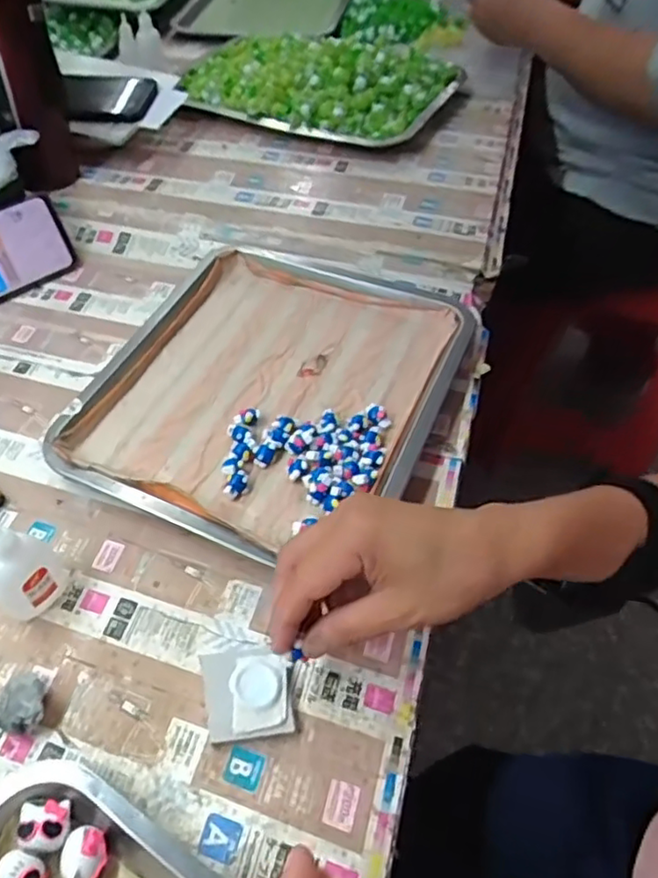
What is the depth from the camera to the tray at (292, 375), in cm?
52.3
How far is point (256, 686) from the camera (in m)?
0.363
